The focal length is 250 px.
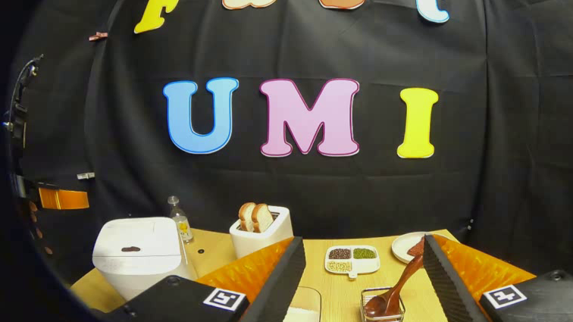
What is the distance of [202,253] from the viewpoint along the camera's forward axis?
746 millimetres

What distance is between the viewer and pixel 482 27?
76.3 centimetres

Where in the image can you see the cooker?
(139, 254)

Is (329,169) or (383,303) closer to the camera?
(383,303)

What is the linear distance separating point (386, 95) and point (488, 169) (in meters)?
0.59

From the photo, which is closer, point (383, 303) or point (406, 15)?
point (383, 303)

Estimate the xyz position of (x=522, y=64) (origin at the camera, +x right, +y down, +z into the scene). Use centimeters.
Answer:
(96.0, -44.7, 57.4)

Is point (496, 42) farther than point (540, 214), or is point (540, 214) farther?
point (496, 42)

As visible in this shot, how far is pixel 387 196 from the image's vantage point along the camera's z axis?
0.88m

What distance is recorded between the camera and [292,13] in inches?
31.01

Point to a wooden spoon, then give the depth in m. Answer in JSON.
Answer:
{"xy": [400, 285], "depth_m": 0.372}

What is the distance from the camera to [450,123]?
32.26 inches

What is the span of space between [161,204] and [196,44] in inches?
30.35

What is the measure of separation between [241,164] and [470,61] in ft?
3.74

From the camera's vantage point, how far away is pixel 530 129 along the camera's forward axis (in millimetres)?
568

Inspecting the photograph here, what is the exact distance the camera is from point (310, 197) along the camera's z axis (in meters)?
0.91

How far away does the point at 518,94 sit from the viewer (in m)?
0.62

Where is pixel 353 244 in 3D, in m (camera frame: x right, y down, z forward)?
(0.204, 0.322, 0.753)

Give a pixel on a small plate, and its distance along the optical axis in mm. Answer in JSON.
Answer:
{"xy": [404, 247], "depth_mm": 658}

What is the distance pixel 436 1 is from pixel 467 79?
0.49 meters
